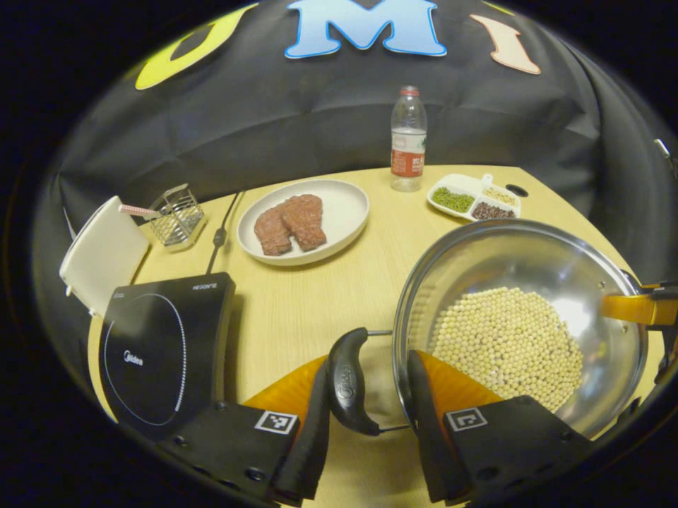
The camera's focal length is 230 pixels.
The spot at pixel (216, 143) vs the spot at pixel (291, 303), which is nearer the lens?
The closer one is the spot at pixel (291, 303).
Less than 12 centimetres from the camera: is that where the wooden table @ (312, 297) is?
no
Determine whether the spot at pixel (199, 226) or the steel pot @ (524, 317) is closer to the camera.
That would be the steel pot @ (524, 317).
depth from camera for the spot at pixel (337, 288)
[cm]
The spot at pixel (337, 288) sits about 25.1 centimetres away.
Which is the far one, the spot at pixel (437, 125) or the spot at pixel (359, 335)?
The farther one is the spot at pixel (437, 125).
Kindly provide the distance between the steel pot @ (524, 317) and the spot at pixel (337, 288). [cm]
It comes to 21.3 centimetres.
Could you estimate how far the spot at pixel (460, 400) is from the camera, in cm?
The camera is 7.0 centimetres from the spot at pixel (460, 400).
